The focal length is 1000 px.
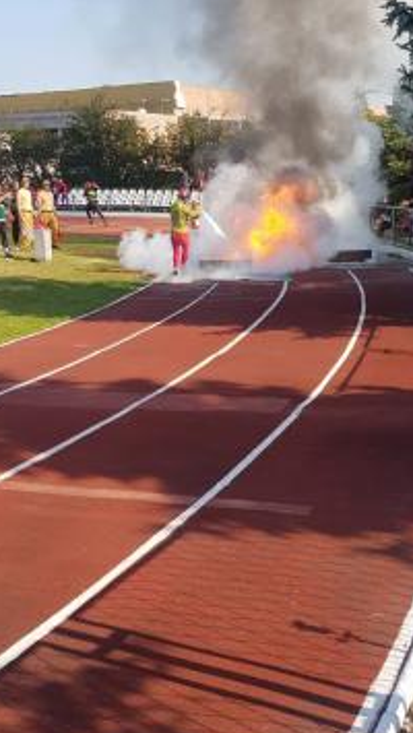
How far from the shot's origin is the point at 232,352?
15456mm

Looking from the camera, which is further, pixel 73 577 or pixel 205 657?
pixel 73 577

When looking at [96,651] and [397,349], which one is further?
[397,349]

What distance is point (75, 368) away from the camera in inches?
569

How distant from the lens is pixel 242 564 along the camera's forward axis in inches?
281

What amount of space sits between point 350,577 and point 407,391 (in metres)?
6.02

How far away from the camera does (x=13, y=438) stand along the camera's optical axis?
1071 cm

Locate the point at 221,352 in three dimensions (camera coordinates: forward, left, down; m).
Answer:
(15.48, -0.24, -0.22)

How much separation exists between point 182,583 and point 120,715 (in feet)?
5.48

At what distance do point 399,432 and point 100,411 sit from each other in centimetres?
351

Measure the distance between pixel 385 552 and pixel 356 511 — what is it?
0.91 metres

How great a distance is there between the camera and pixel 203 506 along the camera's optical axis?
8.40 meters

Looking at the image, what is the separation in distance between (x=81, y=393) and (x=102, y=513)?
462cm

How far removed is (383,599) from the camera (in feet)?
21.4

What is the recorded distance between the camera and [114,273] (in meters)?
25.9

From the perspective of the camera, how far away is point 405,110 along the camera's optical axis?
37.6 metres

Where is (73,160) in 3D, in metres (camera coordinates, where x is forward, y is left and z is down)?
(57.50, 7.55, -11.72)

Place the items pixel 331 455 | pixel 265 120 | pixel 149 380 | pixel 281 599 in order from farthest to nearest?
1. pixel 265 120
2. pixel 149 380
3. pixel 331 455
4. pixel 281 599

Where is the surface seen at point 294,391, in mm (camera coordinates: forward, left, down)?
(12671, -1112, 315)

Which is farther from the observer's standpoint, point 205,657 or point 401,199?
point 401,199

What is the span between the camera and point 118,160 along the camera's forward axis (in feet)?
184

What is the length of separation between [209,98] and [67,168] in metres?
14.4

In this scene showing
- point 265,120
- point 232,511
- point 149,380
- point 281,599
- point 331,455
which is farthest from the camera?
point 265,120
